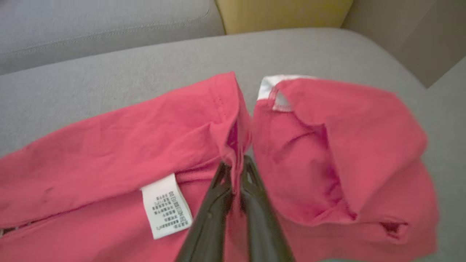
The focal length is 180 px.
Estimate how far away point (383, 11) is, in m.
0.355
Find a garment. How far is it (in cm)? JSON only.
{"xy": [340, 139], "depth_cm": 14.2}
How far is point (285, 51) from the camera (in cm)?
29.4
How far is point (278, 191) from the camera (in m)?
0.139
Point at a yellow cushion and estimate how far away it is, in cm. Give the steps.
Position in the image: (249, 15)
Endpoints: (222, 17), (344, 17)
Apparent size = 344 - 222 = 122 px
Physical size ≈ 29.8 cm
Depth = focal length * physical size / apparent size = 180 * 29.8 / 122 = 44.0 cm
